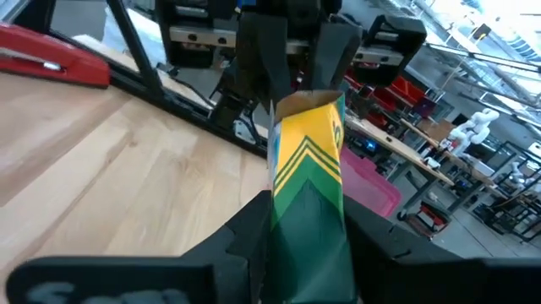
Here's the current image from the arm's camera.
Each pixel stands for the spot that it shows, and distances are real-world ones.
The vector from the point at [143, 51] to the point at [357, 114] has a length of 2.651 m.
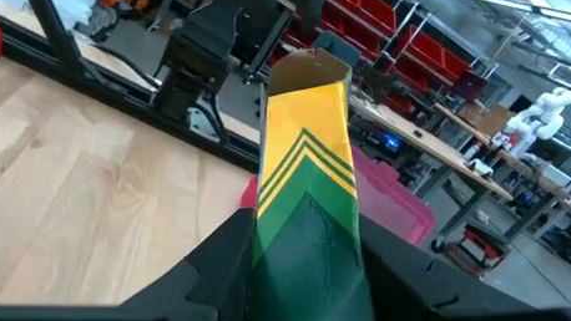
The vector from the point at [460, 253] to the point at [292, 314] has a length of 3.749 m.
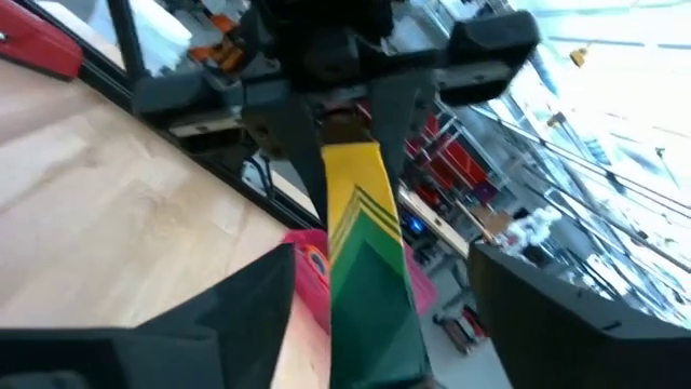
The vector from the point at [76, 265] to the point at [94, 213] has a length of 0.067 m.
